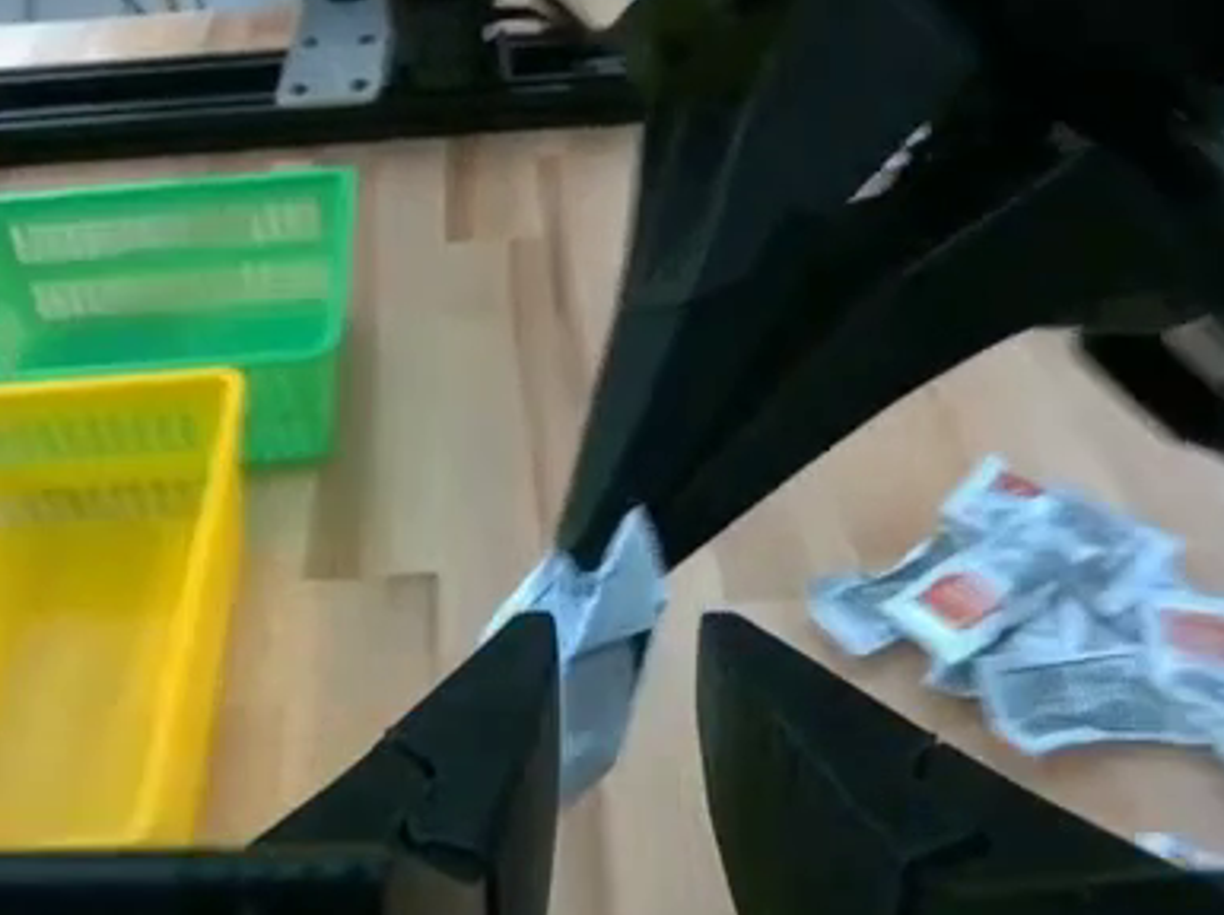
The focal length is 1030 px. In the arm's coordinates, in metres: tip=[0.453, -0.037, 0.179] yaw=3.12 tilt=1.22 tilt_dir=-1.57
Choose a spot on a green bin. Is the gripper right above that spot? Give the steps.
Green bin: pixel (154, 274)
Going straight down, the gripper lands at: (626, 735)
Offset right in the picture: about -0.167 m
Offset up in the picture: about 0.290 m
Picture right, in the arm's axes = (cos(yaw), sin(yaw)) = (cos(3.12), sin(3.12)) = (-1.000, 0.022)
Picture up, in the arm's axes = (-sin(yaw), cos(yaw)) = (-0.022, -1.000)
Move = offset right * picture right + offset up * picture up = -0.167 * (-1.000, 0.022) + 0.290 * (-0.022, -1.000) = (0.161, -0.294) m
Goal = tip + move = (0.453, -0.037) + (0.161, -0.294) = (0.614, -0.331) m
Distance to move = sqrt(0.161^2 + (-0.294)^2) = 0.335 m
Lined up (within 0.02 m)? 0.335 >= 0.02, so no
